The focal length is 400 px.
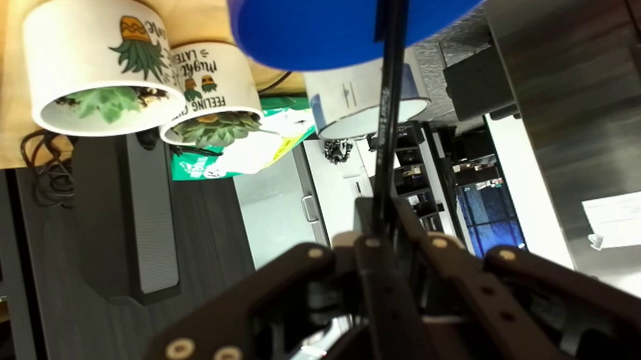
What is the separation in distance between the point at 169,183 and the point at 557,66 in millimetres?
2398

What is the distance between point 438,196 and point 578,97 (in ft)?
11.316

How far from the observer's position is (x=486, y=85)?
2987mm

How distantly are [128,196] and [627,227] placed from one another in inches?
79.70

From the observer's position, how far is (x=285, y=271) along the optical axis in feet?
0.357

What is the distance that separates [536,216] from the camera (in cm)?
370.4

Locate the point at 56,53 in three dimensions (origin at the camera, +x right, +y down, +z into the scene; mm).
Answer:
(-130, -62, 194)

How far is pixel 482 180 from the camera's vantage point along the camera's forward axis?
5.164m

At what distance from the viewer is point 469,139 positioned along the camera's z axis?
564.8 cm

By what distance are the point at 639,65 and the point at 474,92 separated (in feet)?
4.344

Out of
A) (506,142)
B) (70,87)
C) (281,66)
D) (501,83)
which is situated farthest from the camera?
(506,142)

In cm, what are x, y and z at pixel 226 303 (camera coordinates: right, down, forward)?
(-2.3, 3.0, 9.5)

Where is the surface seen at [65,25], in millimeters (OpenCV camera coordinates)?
(-127, -77, 196)

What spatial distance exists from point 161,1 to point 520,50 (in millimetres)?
2545

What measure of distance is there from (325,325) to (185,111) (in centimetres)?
19.5

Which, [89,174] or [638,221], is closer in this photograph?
[89,174]

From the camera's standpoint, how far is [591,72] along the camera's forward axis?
6.593 feet

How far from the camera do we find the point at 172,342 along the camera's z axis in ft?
0.271

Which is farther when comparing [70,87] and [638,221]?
[638,221]

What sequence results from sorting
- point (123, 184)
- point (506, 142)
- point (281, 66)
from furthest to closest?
1. point (506, 142)
2. point (123, 184)
3. point (281, 66)

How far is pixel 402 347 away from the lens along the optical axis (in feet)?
0.246

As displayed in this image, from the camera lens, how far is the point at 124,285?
10.08 inches

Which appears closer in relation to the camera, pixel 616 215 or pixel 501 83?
pixel 616 215
